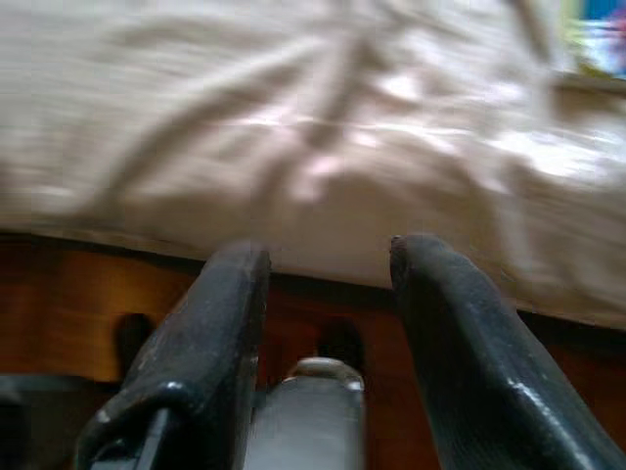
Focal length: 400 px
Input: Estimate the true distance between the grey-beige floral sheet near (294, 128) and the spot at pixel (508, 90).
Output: I'd say 0.144 meters.
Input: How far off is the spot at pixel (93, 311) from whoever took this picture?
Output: The spot at pixel (93, 311) sits about 0.860 meters away.
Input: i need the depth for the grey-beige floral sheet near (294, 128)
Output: 0.251 meters, roughly.
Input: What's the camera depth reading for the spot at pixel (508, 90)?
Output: It's about 0.255 meters away.
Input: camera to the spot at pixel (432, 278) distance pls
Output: Somewhere near 0.075 meters.
